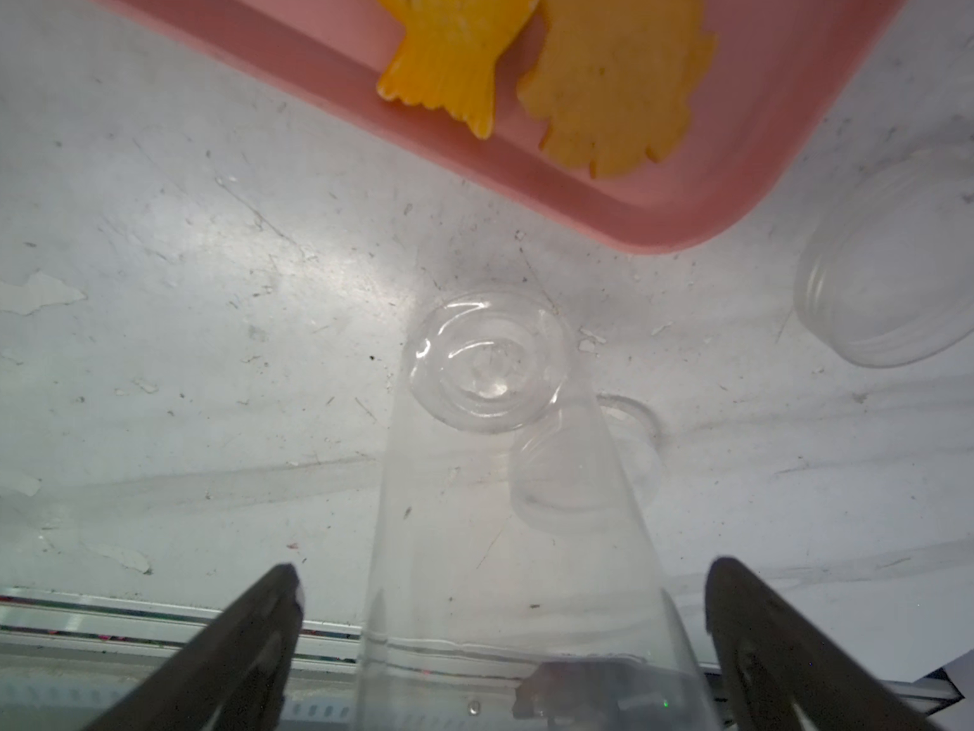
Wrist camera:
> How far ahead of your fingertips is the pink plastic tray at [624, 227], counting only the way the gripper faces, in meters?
0.062 m
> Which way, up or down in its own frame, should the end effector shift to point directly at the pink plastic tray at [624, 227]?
up
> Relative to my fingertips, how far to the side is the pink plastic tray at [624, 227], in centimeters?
right: 3.4 cm
